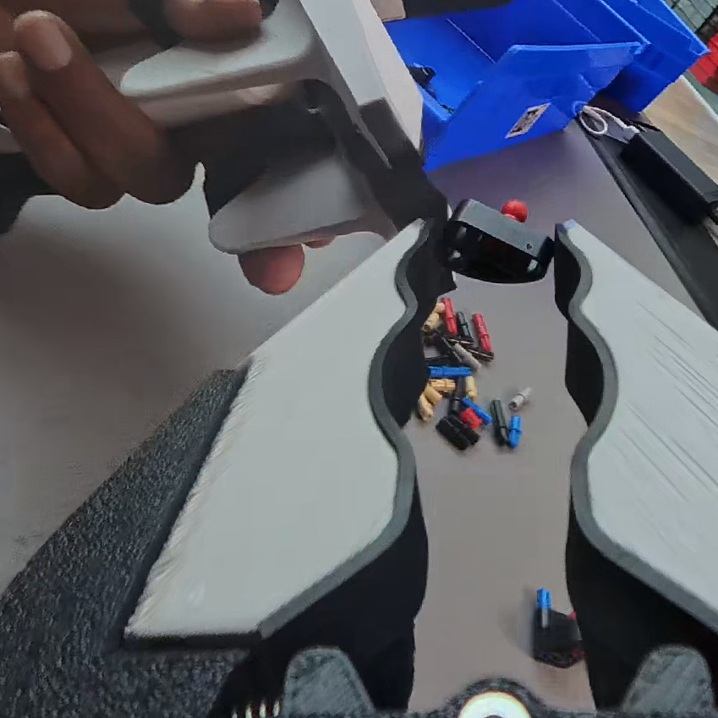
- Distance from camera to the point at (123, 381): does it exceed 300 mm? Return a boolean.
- False
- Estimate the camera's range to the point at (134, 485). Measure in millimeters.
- 86 mm
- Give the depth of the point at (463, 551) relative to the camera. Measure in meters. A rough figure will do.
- 0.25 m
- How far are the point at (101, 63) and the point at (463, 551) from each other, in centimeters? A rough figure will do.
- 20 cm
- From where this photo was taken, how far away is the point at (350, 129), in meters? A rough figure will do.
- 0.19 m
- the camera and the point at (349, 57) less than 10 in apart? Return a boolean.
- True
